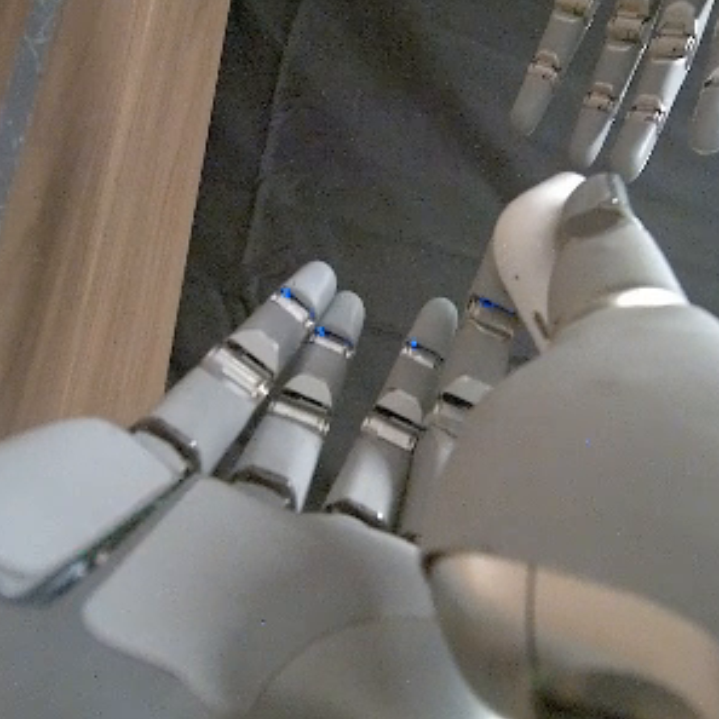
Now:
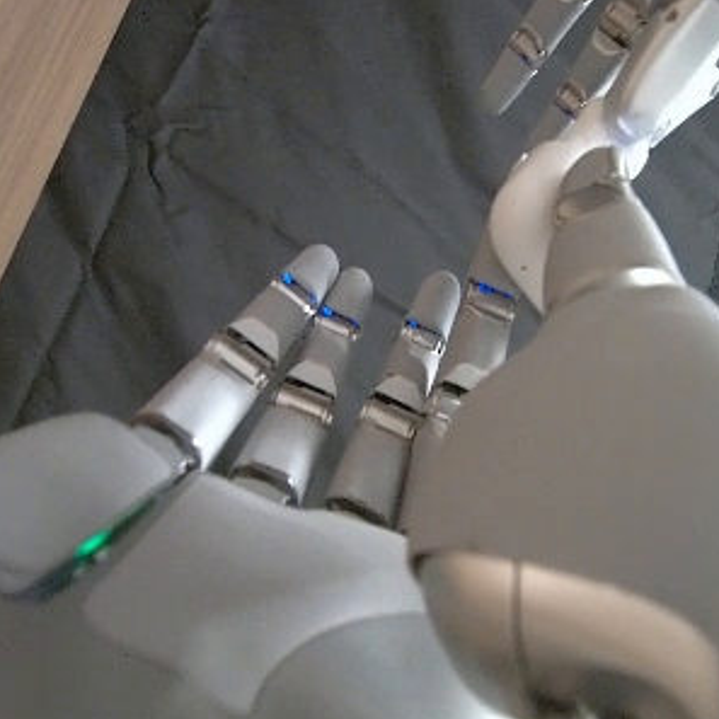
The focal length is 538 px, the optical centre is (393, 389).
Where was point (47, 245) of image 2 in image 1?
hidden
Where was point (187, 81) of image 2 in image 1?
[257, 235]
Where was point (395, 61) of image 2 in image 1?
[426, 149]
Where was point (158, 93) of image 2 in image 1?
[237, 254]
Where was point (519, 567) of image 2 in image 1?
moved
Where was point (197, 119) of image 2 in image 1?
[274, 263]
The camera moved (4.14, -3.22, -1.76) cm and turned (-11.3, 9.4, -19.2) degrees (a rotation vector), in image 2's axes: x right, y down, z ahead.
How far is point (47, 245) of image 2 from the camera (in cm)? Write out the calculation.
In image 1: hidden, so can't triangulate
Depth ~ 44.6 cm
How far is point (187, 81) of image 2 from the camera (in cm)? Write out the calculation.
In image 1: (257, 235)
Lens distortion: small, but non-square pixels can throw off triangulation
Depth ~ 49.4 cm
